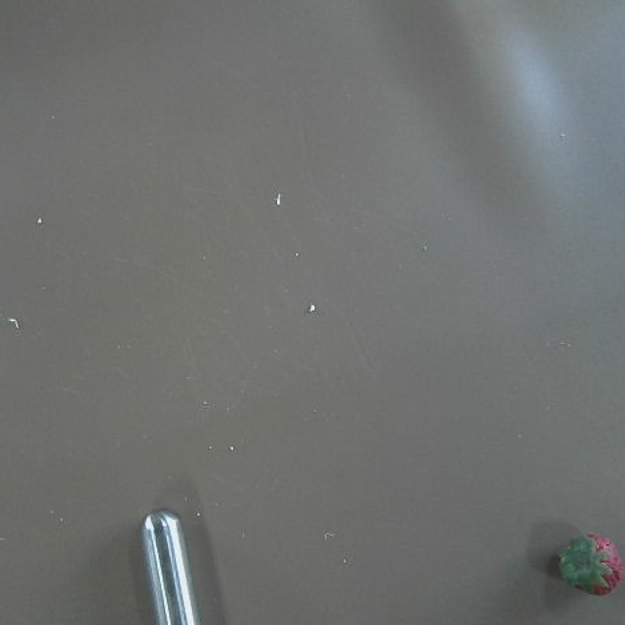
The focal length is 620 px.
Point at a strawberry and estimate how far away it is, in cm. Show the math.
Pixel: (591, 561)
Opposite edges: (571, 586), (612, 544)
Apparent size = √((612 - 571)² + (586 - 544)²) = 59 px
Real size ≈ 3.2 cm
Depth = focal length × real size / apparent size = 620 × 3.2 / 59 = 33.6 cm
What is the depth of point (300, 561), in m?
0.356
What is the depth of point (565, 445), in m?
0.374
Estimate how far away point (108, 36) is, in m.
0.400
